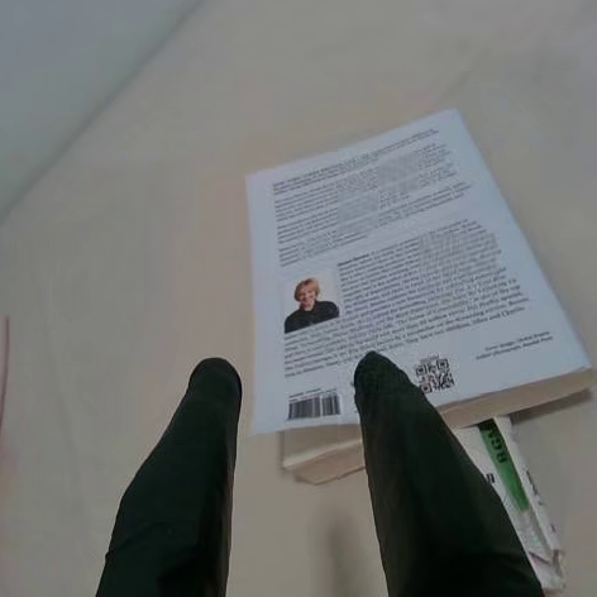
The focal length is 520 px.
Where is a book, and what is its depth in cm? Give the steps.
Pixel: (390, 249)
Endpoints: (255, 339), (526, 244)
Span in pixels = sqrt((526 - 255)^2 + (339 - 244)^2) = 287 px
Real span ≈ 14.2 cm
Depth = focal length * real span / span in pixels = 520 * 14.2 / 287 = 25.7 cm
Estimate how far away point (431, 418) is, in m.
0.081
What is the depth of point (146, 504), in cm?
6.5
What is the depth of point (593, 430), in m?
0.202
